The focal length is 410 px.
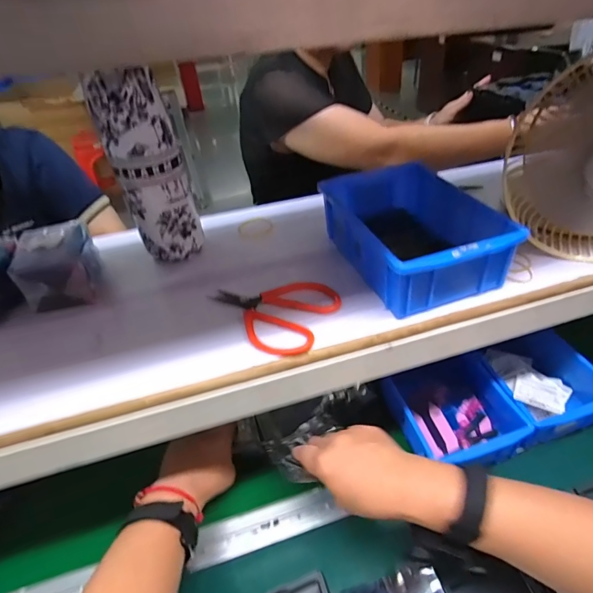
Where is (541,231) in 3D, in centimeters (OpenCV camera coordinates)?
(27.7, -7.2, 44.4)

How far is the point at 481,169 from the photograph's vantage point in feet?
1.79

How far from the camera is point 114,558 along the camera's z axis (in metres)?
0.32

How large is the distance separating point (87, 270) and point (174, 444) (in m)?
0.21

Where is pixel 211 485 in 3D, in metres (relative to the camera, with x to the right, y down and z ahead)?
(-0.091, 0.207, 0.443)

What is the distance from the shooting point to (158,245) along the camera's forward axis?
1.564 ft

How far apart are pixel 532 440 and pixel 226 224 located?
1.539 ft

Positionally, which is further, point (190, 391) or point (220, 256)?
point (220, 256)

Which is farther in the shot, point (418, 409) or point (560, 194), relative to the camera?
point (418, 409)

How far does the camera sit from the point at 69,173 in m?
0.91

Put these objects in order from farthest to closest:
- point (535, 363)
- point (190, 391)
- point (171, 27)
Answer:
point (171, 27)
point (535, 363)
point (190, 391)

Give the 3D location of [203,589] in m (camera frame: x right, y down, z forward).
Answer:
(-0.094, 0.299, 0.405)

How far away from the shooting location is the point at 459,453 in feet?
1.53

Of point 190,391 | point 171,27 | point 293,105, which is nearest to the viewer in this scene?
point 190,391

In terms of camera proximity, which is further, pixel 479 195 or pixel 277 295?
pixel 479 195

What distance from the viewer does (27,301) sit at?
0.43m

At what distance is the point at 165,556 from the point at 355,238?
0.33 meters

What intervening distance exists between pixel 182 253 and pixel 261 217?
11.6cm

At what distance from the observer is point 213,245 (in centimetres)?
52.0

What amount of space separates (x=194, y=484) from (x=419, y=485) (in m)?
0.23

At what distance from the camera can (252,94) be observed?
34.40 inches

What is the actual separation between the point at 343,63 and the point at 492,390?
851 millimetres

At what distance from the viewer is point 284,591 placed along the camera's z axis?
1.261 feet
